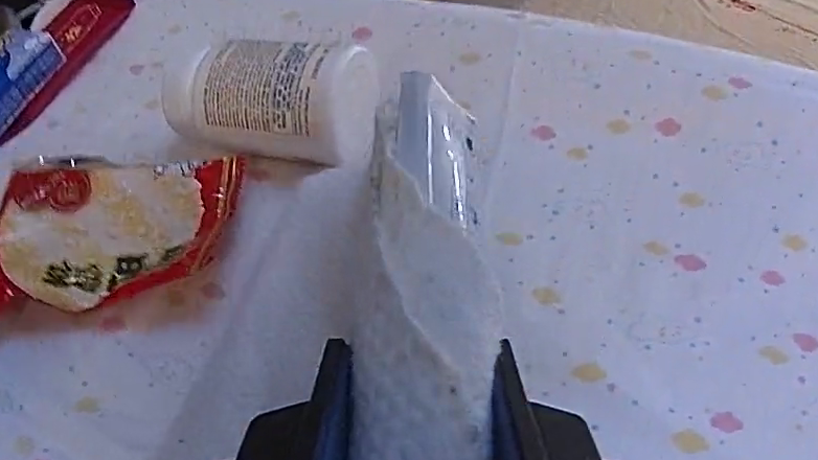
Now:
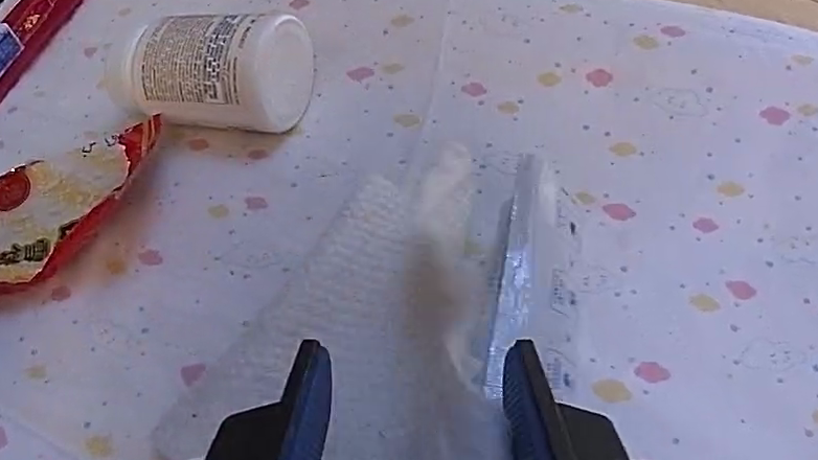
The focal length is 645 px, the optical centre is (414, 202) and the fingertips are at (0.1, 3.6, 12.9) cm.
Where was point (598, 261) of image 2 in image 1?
[672, 312]
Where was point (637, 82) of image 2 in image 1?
[705, 133]
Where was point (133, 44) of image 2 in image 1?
[193, 66]
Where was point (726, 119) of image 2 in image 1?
[789, 173]
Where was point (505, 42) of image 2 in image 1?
[575, 86]
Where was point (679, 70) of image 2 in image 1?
[745, 122]
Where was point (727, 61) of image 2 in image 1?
[791, 115]
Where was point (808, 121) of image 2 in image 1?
out of view
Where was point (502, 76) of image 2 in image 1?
[572, 121]
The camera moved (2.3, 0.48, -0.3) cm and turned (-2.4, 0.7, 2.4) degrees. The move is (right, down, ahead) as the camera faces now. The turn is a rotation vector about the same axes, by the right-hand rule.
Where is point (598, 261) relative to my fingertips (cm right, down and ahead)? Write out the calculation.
Match in image 1: (672, 312)
Lens distortion: too large to triangulate
Estimated depth ≈ 19.3 cm
Right of the camera ≈ 5.7 cm
Down from the camera ≈ 1.8 cm
From the fingertips = (right, down, depth) − fingertips = (5.7, 1.8, 19.3) − (0.1, 3.6, 12.9) = (5.6, -1.8, 6.4) cm
Between the fingers? no
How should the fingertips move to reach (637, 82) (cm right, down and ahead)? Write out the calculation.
Match in image 1: (705, 133)
Lens distortion: too large to triangulate
Estimated depth ≈ 23.4 cm
Right of the camera ≈ 8.6 cm
Down from the camera ≈ -4.6 cm
From the fingertips = (right, down, depth) − fingertips = (8.6, -4.6, 23.4) − (0.1, 3.6, 12.9) = (8.5, -8.2, 10.5) cm
Between the fingers? no
